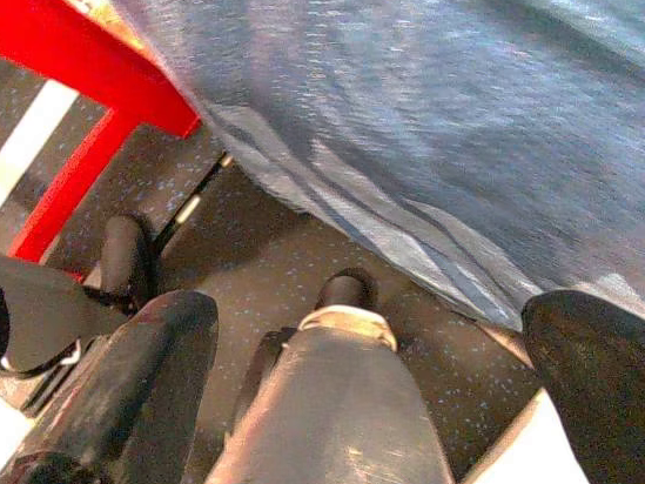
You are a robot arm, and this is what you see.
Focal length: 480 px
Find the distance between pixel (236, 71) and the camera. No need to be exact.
approximately 213 mm

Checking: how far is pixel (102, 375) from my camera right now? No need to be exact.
approximately 63 mm

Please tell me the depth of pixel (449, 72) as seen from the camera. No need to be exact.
approximately 128 mm

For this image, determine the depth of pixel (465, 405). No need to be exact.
approximately 586 mm

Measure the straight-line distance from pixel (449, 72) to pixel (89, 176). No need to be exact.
approximately 483 mm

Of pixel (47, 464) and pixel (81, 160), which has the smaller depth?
pixel (47, 464)

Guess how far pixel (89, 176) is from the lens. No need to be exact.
approximately 514 mm

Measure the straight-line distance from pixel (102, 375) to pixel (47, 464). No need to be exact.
approximately 13 mm

